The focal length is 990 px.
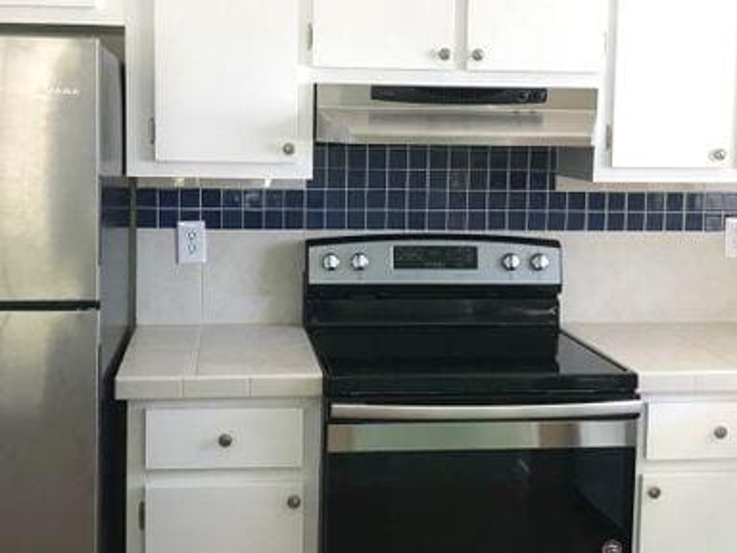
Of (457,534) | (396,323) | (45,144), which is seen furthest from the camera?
(396,323)

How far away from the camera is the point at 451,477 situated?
2.33m

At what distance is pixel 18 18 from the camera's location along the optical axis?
2.29m

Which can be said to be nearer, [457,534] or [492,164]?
[457,534]

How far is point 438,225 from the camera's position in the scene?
9.31 feet

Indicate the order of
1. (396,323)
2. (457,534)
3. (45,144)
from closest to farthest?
(45,144) → (457,534) → (396,323)

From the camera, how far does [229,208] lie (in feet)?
9.02

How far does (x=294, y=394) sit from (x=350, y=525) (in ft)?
1.06

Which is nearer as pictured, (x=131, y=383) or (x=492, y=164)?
(x=131, y=383)

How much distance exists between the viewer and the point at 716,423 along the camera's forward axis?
2.42m

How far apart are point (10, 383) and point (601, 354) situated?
1406 millimetres

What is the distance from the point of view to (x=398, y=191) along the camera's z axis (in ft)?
9.19

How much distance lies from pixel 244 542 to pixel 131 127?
102 cm

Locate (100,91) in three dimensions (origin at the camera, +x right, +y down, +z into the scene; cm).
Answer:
(-55, -38, 201)

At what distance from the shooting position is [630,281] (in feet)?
9.66

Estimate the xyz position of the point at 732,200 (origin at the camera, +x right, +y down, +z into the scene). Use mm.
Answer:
(1073, -225, 2955)

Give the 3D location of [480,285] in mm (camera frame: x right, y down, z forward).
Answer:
(311, 23, 2765)

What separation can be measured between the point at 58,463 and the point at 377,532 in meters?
0.74

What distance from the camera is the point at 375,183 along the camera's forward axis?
2789mm

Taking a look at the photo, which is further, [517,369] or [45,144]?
[517,369]

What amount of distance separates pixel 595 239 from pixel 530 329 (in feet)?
1.16

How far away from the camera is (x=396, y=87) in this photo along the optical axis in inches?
96.0

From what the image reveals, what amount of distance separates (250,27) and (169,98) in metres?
0.26
